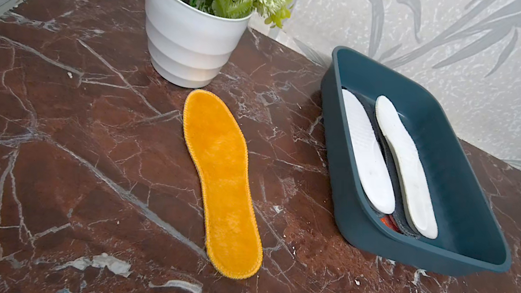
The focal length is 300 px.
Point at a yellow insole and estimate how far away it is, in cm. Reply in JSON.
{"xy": [215, 139], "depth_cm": 36.6}
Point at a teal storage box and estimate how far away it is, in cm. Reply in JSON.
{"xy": [452, 257], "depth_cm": 33.0}
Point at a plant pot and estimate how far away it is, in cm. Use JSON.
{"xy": [194, 39], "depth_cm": 33.2}
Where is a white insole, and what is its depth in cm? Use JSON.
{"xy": [373, 172], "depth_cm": 39.1}
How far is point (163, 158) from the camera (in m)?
0.327
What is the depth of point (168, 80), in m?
0.392
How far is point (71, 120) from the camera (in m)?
0.306
